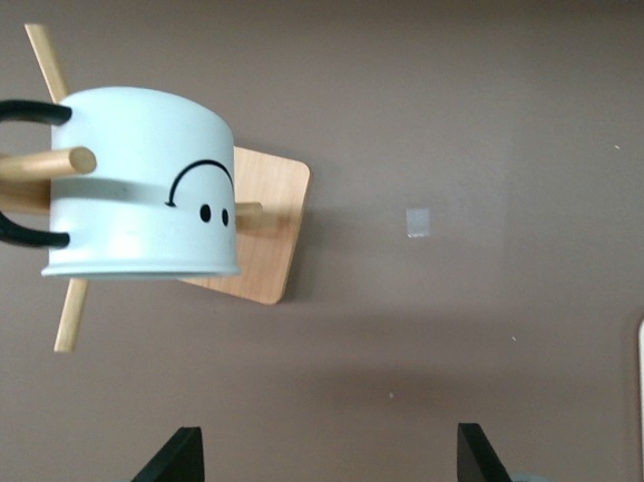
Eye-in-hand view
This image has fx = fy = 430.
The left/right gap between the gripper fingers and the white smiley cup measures 8.4 centimetres to the left.
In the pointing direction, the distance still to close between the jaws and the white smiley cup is 3.8 centimetres.
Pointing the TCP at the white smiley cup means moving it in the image up.
